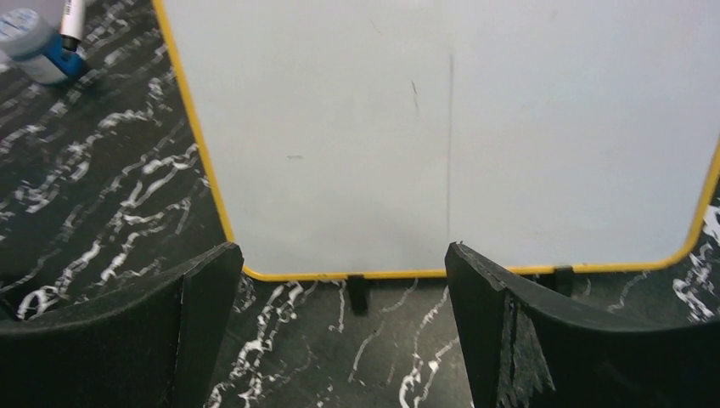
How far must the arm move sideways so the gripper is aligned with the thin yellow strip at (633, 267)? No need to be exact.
Right: 8 in
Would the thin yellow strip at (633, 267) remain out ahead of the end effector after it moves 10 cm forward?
No
